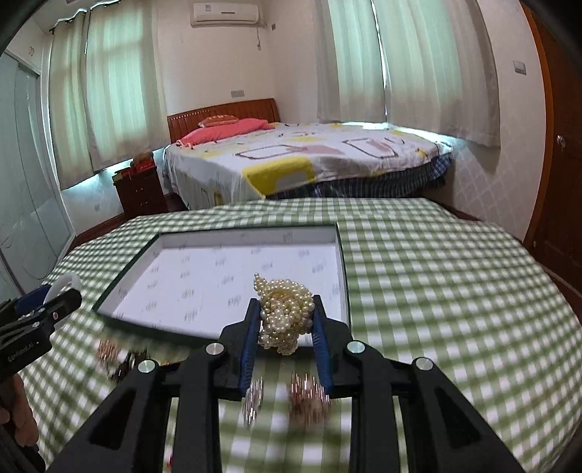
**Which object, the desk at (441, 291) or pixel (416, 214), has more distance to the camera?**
Pixel (416, 214).

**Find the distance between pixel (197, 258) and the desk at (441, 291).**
About 37.5 cm.

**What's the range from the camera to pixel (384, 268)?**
About 30.3 cm.

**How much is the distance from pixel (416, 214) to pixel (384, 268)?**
About 25.2 cm.

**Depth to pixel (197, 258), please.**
About 36.3 cm.

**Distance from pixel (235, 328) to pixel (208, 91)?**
About 288.0 cm.

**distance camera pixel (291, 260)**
About 33.7 cm.

